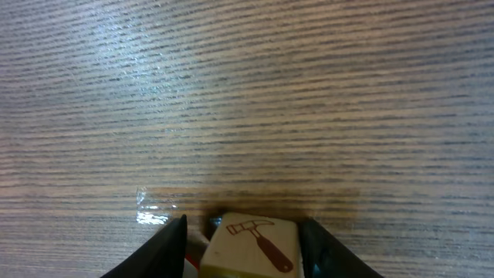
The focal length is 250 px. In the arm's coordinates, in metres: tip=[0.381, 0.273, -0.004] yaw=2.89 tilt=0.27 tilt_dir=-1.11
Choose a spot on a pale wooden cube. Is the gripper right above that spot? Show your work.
Pale wooden cube: at (252, 250)
Spot straight below the gripper: (244, 230)
Gap right in the image ≈ 0.005 m
Gap up in the image ≈ 0.001 m
Image right, in the arm's axes = (cos(yaw), sin(yaw)) = (cos(2.89), sin(2.89)) = (-0.969, 0.249)
Image up, in the arm's axes = (-sin(yaw), cos(yaw)) = (-0.249, -0.969)
Move = gap right × image right + gap up × image up = 0.005 × (-0.969, 0.249) + 0.001 × (-0.249, -0.969) = (-0.005, 0.000) m
Target = tip + move = (0.381, 0.273) + (-0.005, 0.000) = (0.376, 0.273) m
Length of the move = √((-0.005)² + 0.000²) = 0.005 m
Lined up (within 0.02 m)? 0.005 < 0.02, so yes
